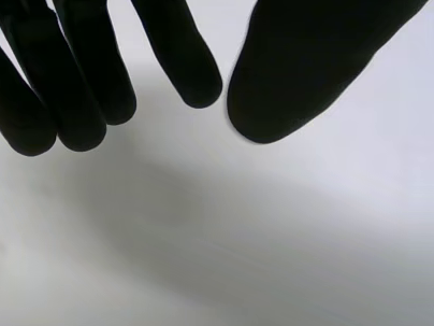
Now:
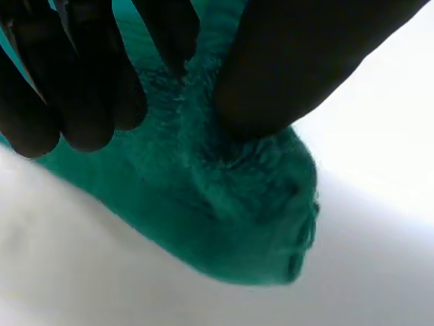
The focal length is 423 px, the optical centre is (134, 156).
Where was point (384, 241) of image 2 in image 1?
[343, 214]
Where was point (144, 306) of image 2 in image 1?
[125, 318]
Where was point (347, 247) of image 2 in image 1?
[310, 226]
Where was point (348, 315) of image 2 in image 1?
[322, 292]
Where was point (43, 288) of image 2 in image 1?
[22, 319]
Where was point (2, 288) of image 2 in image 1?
out of view
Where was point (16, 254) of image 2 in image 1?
out of view
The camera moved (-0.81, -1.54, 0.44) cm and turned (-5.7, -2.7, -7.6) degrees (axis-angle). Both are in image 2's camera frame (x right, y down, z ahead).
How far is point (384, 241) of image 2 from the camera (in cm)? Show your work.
Match in image 1: (343, 214)
Lens distortion: small
Corrected for the turn = (343, 214) rotated by (5.7, 2.7, 7.6) degrees = (359, 201)
Parallax in y = 201 - 241 = -40 px
Pixels from centre = 201 - 156 = 45 px
Depth = (focal length * move down - pixels from centre * move ahead) / parallax = (423 * (-1.54) - 45 * 0.44) / (-40) = (-651.42 - 19.8) / (-40) = -671.22 / (-40) = 16.8 cm
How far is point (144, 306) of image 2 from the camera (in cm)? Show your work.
Match in image 1: (125, 318)
Lens distortion: small
Corrected for the turn = (125, 318) rotated by (5.7, 2.7, 7.6) degrees = (127, 270)
Parallax in y = 270 - 306 = -36 px
Pixels from centre = 270 - 156 = 114 px
Depth = (focal length * move down - pixels from centre * move ahead) / parallax = (423 * (-1.54) - 114 * 0.44) / (-36) = (-651.42 - 50.16) / (-36) = -701.58 / (-36) = 19.5 cm
